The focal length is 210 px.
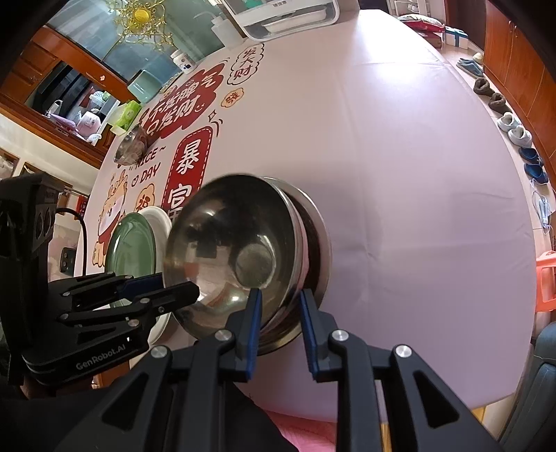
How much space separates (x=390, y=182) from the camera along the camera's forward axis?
0.599ft

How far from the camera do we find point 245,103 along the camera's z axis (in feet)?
0.998

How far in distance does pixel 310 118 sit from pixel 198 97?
1.062 feet

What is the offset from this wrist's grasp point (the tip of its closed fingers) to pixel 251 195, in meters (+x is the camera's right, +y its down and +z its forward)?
(-0.021, -0.068, 0.021)

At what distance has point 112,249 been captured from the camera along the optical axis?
0.293 m

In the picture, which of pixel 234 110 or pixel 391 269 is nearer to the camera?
pixel 391 269

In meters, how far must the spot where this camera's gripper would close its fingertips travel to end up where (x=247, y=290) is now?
0.051

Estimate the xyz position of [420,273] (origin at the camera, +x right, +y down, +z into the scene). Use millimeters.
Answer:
(122, 29, 153)

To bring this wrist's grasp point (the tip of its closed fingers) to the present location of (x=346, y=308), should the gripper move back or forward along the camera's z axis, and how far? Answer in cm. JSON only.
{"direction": "forward", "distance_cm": 4.3}

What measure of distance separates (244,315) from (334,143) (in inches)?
8.13

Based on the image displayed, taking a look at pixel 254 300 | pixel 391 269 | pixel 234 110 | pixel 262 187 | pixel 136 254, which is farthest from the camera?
pixel 234 110

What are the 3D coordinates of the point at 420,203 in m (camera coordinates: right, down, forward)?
(0.133, -0.034, 0.166)

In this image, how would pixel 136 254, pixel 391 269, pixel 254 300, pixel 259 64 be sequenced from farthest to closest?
pixel 259 64 → pixel 136 254 → pixel 391 269 → pixel 254 300

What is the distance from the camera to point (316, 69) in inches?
10.55

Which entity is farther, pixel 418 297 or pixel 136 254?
pixel 136 254

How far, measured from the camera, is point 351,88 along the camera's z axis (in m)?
0.230

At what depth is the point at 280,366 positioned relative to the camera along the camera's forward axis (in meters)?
0.179

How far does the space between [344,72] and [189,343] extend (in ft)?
1.463

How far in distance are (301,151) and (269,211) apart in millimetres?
125

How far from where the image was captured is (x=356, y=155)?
0.204 metres

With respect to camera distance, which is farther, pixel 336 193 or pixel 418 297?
pixel 336 193

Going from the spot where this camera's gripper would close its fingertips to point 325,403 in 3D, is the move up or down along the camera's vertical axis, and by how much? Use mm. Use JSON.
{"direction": "down", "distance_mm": 117}

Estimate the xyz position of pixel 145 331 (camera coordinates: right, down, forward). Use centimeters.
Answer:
(-7.7, 5.3, 9.6)

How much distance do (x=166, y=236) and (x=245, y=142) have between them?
0.554 feet

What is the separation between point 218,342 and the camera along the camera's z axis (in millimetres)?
73

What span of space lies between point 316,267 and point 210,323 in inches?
3.48

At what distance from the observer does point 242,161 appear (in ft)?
0.870
